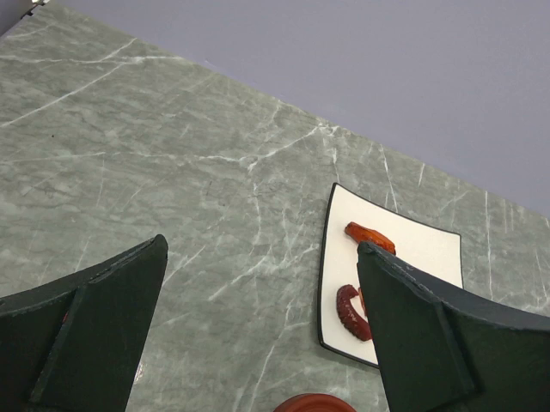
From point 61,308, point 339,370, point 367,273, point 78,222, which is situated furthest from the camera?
point 339,370

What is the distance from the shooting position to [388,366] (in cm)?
10.8

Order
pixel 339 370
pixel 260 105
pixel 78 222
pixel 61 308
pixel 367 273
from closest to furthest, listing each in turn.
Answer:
1. pixel 61 308
2. pixel 367 273
3. pixel 78 222
4. pixel 339 370
5. pixel 260 105

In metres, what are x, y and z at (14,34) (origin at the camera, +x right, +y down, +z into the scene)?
(-0.311, -0.208, 0.399)

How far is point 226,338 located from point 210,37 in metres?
0.404

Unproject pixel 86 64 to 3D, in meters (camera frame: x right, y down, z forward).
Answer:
(-0.235, -0.180, 0.417)

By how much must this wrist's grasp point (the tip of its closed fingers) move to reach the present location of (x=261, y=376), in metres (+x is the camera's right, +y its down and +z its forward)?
(-0.005, 0.139, 0.162)

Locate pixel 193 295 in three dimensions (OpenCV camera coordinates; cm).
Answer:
(-7.7, 8.5, 32.5)

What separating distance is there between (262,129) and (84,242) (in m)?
0.275

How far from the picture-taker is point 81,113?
0.379m

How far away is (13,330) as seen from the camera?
0.211ft

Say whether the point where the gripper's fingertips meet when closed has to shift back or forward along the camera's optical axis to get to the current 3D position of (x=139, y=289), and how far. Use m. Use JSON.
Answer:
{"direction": "back", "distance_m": 0.028}

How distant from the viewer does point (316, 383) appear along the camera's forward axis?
1.075 ft

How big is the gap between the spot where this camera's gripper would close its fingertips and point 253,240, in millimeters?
235

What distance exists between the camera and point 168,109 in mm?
432

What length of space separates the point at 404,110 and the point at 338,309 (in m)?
0.350

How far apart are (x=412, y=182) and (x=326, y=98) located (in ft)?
0.647

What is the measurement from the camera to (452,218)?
55.0cm

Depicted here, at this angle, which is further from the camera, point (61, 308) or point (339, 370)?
point (339, 370)

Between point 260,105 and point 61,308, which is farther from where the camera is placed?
point 260,105

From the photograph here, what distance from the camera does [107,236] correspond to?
1.056 feet

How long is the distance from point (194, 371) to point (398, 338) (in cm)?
24.3

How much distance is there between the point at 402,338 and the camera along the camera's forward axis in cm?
9.6

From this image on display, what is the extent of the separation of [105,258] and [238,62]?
344 millimetres

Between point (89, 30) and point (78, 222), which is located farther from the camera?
point (89, 30)

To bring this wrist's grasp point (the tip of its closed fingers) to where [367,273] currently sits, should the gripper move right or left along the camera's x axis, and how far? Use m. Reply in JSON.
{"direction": "right", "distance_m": 0.043}

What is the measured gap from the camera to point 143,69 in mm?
451
